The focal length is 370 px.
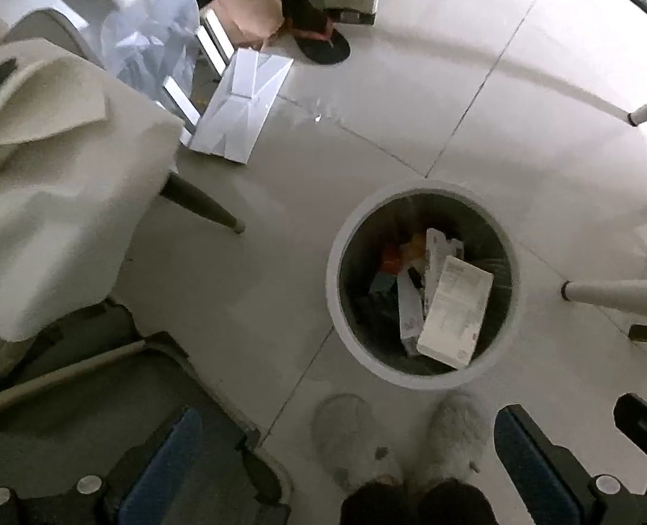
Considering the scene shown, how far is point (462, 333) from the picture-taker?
1.386 ft

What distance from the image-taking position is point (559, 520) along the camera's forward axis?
54 millimetres

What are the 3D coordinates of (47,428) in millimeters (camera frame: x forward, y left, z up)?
(290, 317, -173)

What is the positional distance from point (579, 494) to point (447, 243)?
468 mm

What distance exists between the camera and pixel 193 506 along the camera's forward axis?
1.255 ft

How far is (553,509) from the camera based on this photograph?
0.058 metres

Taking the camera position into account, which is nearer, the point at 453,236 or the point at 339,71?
the point at 453,236

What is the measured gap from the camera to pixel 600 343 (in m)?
0.660

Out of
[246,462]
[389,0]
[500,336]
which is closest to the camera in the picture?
[500,336]

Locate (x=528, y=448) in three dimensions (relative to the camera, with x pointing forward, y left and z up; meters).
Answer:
(0.076, -0.054, -0.048)

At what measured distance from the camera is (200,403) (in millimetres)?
626

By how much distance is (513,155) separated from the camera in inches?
28.80

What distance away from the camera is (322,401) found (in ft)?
2.173

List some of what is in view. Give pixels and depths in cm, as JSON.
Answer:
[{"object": "flat white carton", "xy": [453, 314], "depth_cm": 43.3}, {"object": "bin", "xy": [423, 287], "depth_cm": 48.1}]

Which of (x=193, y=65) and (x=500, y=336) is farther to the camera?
(x=193, y=65)

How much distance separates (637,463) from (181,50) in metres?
1.511

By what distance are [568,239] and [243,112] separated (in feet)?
2.561

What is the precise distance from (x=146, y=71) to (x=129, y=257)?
39.3cm
